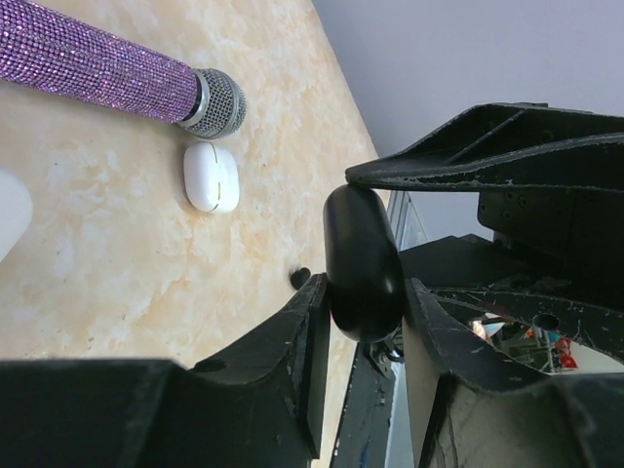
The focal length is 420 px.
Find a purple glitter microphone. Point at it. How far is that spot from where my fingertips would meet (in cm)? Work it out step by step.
Where the fingertips would meet: pixel (364, 288), depth: about 14.9 cm
Purple glitter microphone: pixel (15, 41), depth: about 18.5 cm
Ahead = object depth - fingertip depth = 18.5 - 14.9 = 3.6 cm
Right of the fingertips: about -15.5 cm
Down from the fingertips: about -10.5 cm
Total distance = sqrt(ahead^2 + right^2 + down^2) = sqrt(3.6^2 + (-15.5)^2 + (-10.5)^2) = 19.1 cm
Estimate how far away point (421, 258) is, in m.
0.185
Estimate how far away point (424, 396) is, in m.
0.105
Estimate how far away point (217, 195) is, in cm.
30.8
